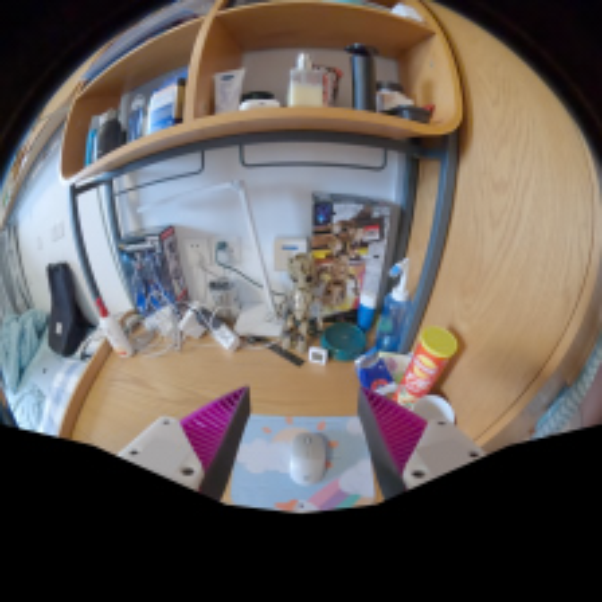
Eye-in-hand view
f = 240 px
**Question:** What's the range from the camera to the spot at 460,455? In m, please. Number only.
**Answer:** 0.061

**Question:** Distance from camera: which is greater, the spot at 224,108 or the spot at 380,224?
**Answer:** spot at 380,224

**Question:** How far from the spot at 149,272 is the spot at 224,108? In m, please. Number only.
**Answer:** 0.528

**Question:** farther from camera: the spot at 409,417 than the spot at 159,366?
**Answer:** No

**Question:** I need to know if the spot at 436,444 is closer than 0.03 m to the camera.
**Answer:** No

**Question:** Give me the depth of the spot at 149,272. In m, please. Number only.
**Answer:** 0.604

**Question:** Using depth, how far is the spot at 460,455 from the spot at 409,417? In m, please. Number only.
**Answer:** 0.045

